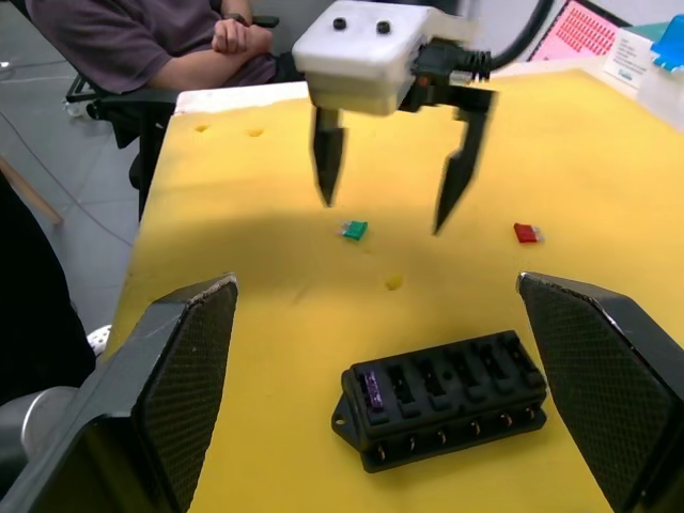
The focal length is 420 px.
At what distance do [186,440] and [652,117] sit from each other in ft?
1.858

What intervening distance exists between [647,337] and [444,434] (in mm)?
143

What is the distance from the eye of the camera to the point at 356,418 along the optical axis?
19.6 centimetres

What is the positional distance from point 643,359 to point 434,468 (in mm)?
159

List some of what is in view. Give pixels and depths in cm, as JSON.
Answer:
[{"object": "red fuse", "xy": [526, 231], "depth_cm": 31.2}]

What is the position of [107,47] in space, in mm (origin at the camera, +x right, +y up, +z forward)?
(-487, 428, 853)

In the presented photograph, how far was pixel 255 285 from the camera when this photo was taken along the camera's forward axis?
28.1cm

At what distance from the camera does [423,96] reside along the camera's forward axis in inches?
8.02

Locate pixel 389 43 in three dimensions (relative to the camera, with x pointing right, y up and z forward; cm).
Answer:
(1.8, 8.1, 16.0)

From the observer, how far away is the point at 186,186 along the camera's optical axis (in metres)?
0.366

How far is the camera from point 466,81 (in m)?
0.189

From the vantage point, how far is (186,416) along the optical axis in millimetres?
68

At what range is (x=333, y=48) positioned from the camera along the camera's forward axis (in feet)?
0.531

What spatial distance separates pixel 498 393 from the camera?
193 millimetres

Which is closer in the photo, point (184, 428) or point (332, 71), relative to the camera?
point (184, 428)

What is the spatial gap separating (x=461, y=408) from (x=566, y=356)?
0.383 feet

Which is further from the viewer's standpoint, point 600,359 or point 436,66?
point 436,66

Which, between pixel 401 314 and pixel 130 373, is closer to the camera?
pixel 130 373
